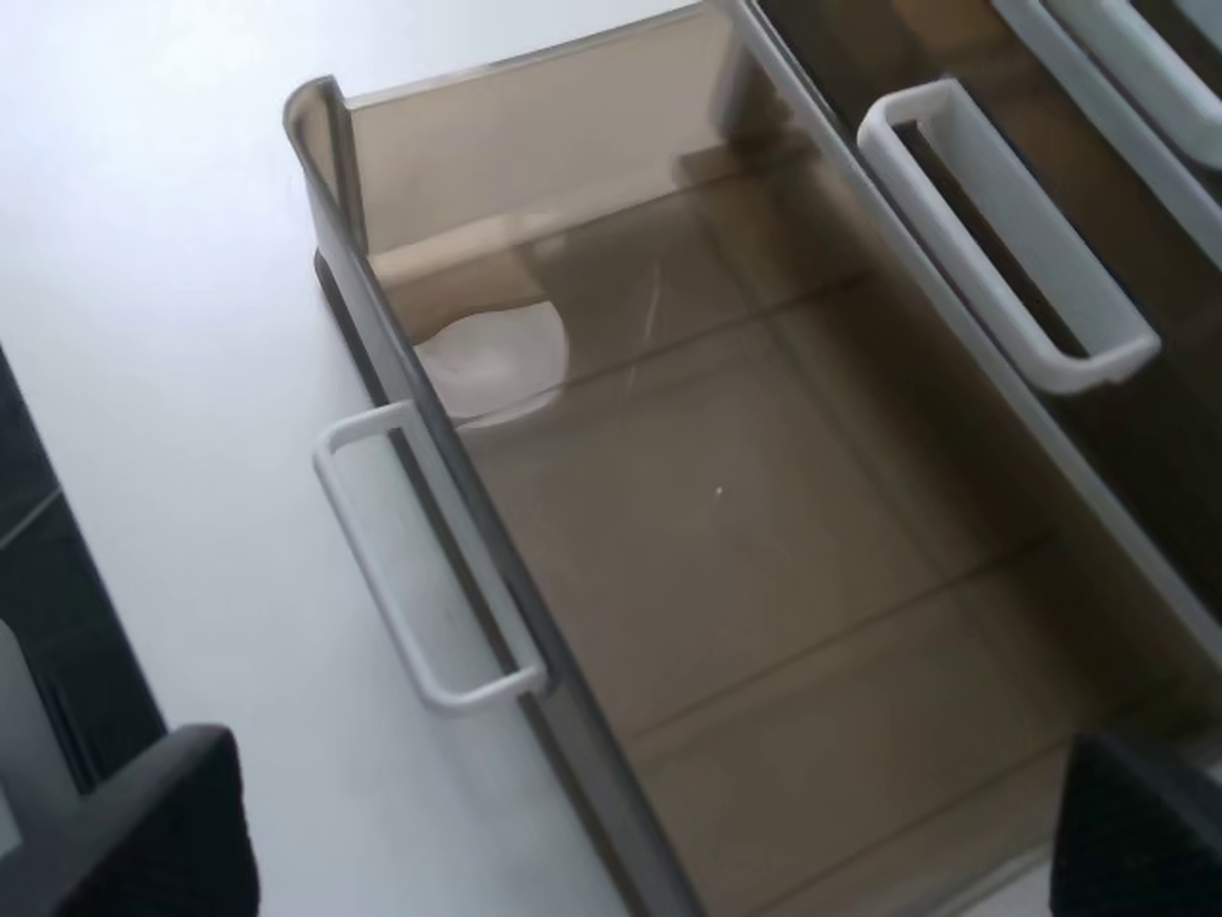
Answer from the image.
**Is the breadth of the white handle seen at (1007,195) smaller than 7 cm? (yes/no)**
yes

**Guess how far the white handle seen at (1007,195) is from the lens.**
32.7 cm

